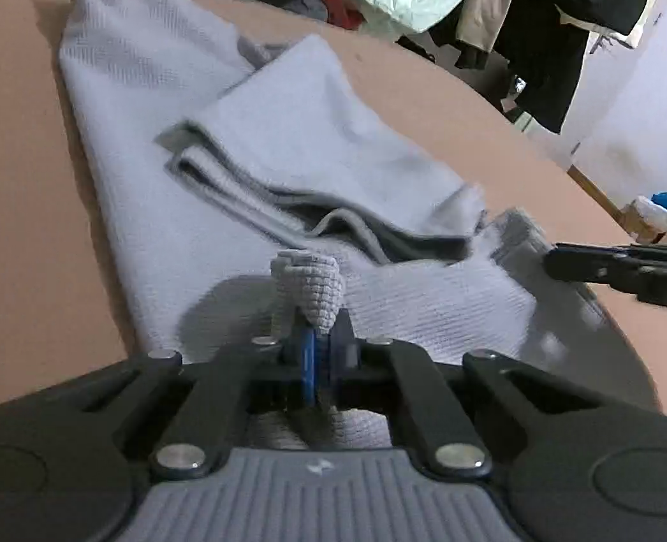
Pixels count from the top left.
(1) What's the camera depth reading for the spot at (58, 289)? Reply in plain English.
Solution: The distance from the camera to the spot at (58, 289) comes out to 151 millimeters.
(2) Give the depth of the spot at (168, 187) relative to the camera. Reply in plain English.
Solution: The camera is separated from the spot at (168, 187) by 216 millimeters.
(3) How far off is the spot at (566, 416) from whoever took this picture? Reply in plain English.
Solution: Relative to the camera, the spot at (566, 416) sits at a depth of 71 millimeters.
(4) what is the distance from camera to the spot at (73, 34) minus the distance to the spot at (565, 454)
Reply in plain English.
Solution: The additional distance from the camera to the spot at (73, 34), beyond the spot at (565, 454), is 207 millimeters.
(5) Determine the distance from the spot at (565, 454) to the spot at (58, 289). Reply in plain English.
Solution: Straight-line distance, the spot at (565, 454) to the spot at (58, 289): 162 millimeters.
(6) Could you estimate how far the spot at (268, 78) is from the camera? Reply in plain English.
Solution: The spot at (268, 78) sits 324 millimeters from the camera.
